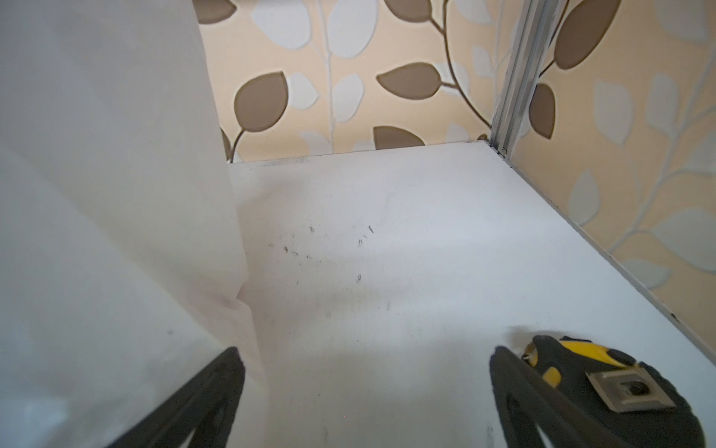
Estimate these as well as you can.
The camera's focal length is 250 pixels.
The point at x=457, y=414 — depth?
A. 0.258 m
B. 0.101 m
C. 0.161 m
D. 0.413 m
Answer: C
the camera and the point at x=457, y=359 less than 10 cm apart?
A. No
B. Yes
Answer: A
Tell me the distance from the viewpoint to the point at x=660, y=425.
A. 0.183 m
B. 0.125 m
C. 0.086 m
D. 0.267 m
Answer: B
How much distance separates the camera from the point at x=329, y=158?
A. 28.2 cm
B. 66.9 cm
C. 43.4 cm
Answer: C
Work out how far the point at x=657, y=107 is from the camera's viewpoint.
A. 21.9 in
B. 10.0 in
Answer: B
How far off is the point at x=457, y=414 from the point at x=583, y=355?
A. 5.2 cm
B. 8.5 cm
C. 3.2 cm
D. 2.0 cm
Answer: B
